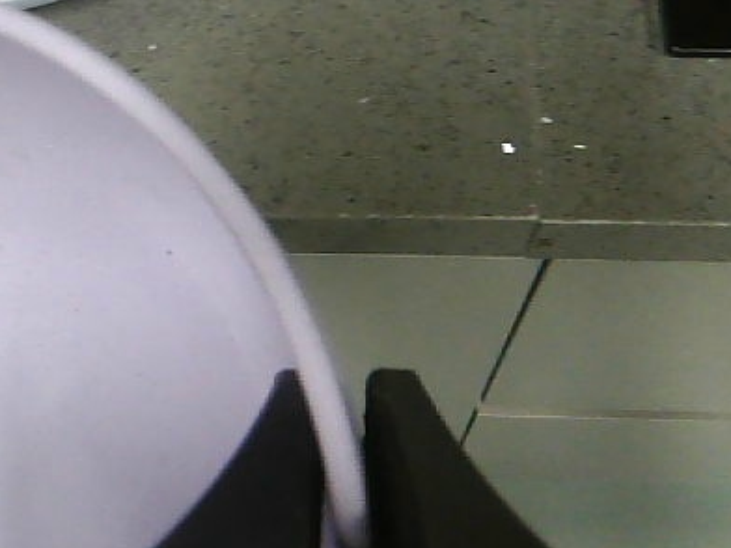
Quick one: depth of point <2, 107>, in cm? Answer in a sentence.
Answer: Point <2, 107> sits 13.5 cm from the camera.
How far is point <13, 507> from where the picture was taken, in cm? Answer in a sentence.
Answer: In this image, the depth of point <13, 507> is roughly 15.9 cm.
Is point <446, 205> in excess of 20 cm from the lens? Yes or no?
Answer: Yes
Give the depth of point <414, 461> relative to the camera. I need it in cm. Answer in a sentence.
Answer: The camera sees point <414, 461> at a depth of 9.4 cm.
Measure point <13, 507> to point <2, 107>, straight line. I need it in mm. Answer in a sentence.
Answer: distance from point <13, 507> to point <2, 107> is roughly 68 mm
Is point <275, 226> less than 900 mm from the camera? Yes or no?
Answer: Yes
